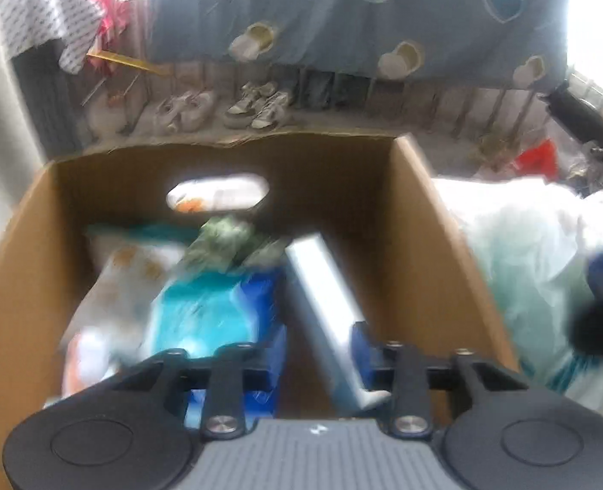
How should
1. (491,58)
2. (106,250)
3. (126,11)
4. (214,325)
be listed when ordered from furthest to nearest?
(126,11) > (491,58) > (106,250) > (214,325)

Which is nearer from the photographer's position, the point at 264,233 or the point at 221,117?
the point at 264,233

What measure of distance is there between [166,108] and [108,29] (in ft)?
2.15

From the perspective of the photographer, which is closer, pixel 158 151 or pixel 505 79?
pixel 158 151

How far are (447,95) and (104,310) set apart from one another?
150.2cm

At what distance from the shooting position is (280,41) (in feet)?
3.76

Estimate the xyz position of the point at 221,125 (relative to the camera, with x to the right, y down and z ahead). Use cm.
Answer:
(-33.2, -49.5, 124.0)

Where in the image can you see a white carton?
(319, 281)

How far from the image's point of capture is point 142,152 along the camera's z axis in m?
0.21

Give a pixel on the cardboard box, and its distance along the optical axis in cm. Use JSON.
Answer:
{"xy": [422, 204], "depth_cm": 18.6}

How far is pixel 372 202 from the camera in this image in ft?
0.84

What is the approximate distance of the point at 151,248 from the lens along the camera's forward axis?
245 millimetres

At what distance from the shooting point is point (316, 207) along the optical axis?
26.4cm

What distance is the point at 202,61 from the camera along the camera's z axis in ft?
4.13

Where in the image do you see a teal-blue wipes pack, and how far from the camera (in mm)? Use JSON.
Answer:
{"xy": [212, 307], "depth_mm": 197}

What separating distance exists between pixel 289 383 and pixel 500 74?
1436 mm

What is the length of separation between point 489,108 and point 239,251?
150.5cm

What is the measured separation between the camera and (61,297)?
202mm

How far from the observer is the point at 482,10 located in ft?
2.79

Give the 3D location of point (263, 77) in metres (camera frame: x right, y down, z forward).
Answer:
(-0.174, -0.758, 1.309)
